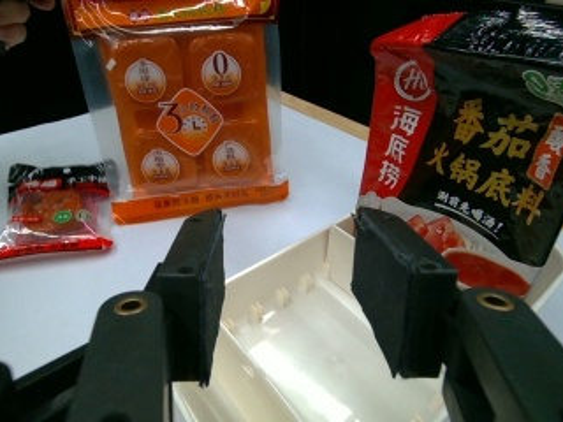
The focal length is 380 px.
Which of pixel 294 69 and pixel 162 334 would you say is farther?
pixel 294 69

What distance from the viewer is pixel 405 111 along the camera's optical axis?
0.261 metres

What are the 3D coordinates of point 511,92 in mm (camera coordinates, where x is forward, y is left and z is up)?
(194, -113, 59)

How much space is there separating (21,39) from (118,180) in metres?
0.158

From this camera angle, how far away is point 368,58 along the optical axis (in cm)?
161.7

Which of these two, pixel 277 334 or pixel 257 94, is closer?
pixel 277 334

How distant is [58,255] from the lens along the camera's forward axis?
33.9cm

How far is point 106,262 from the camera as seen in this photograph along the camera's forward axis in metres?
0.335

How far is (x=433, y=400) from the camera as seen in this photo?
24.3 cm

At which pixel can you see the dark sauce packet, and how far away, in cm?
[502, 132], 20.6 cm

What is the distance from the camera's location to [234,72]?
35.2 centimetres

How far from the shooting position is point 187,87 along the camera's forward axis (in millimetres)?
347

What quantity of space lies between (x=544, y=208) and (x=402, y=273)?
153 mm

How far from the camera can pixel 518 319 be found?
0.212 ft

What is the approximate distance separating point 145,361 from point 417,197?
23.2 centimetres

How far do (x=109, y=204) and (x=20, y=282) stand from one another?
0.384 ft

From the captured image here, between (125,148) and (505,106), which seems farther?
(125,148)

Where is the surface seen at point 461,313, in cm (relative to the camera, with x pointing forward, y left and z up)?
(6.9, -3.2, -1.8)
